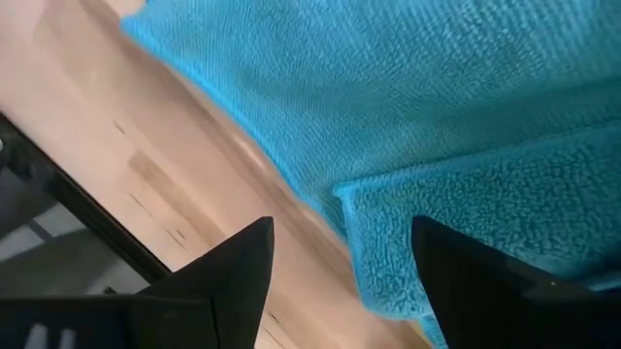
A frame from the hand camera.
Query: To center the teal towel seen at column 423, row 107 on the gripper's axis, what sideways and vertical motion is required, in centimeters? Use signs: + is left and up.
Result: (-3.0, 3.8)
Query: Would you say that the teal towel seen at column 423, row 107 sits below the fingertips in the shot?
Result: no
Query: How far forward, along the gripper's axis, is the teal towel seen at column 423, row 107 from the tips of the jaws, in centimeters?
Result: 2.5
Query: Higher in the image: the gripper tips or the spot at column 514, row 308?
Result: the gripper tips
